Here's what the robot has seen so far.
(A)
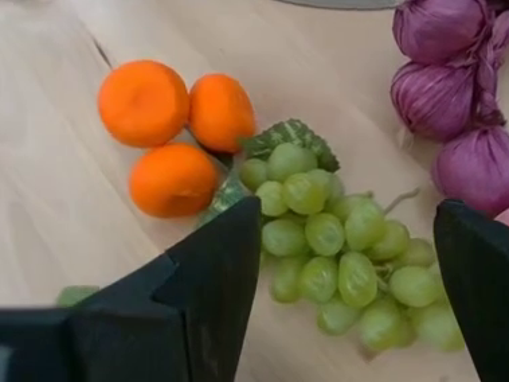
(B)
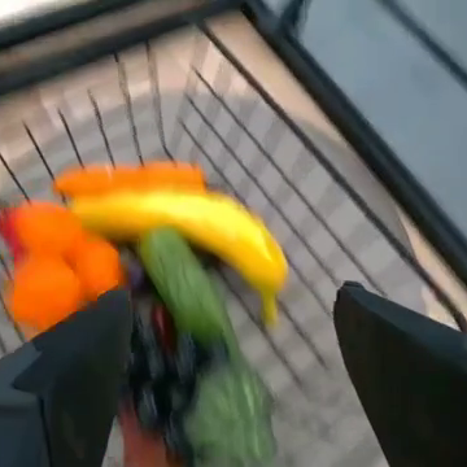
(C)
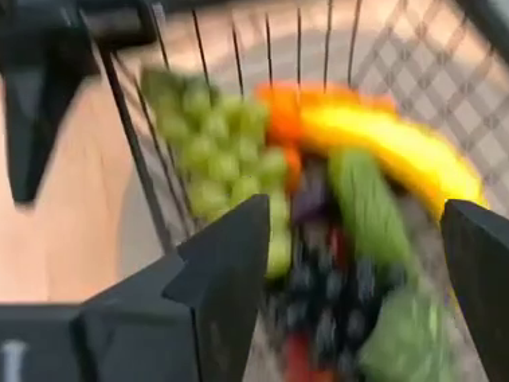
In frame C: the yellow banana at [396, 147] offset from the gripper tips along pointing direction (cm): 18
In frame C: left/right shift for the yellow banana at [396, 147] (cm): right 4
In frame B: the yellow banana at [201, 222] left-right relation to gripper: left
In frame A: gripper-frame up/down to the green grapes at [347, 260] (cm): down 6
